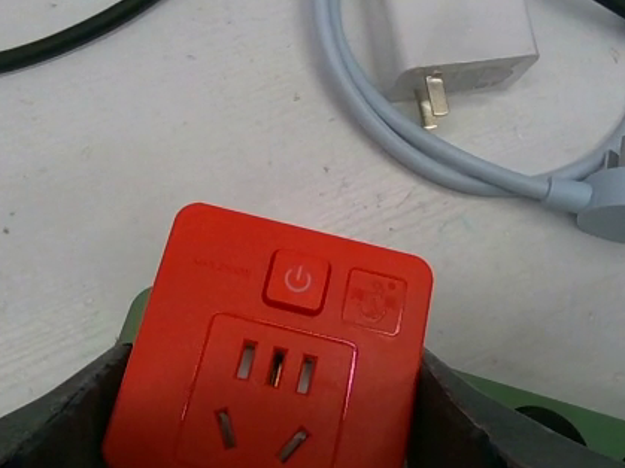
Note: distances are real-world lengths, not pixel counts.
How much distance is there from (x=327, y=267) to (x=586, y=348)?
14.9cm

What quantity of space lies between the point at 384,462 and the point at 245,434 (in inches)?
1.08

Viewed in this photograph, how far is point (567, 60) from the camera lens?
249 millimetres

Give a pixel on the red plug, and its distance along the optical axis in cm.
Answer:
(282, 342), 11.7 cm

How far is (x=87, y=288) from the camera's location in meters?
0.20

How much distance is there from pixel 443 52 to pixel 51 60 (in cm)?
14.7

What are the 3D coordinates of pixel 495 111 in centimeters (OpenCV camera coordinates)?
(7.5, -5.0, 24.0)

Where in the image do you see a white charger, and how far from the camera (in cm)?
[451,0], 21.6 cm

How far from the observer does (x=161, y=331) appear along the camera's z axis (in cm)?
11.6

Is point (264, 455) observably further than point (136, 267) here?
No

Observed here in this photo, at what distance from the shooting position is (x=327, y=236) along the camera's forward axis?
0.415 ft

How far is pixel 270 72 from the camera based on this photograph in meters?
0.23

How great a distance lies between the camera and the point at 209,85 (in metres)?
0.23

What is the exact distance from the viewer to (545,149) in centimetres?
23.9

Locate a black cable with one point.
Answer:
[41, 48]

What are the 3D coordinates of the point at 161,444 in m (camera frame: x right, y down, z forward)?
(-0.029, 0.040, 0.109)

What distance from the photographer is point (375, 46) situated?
0.764ft

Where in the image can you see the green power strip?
(533, 410)

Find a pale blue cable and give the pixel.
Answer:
(473, 164)

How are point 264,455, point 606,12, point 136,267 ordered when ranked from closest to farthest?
1. point 264,455
2. point 136,267
3. point 606,12

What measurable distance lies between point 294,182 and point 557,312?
11.3 cm

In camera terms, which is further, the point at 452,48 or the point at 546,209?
the point at 546,209
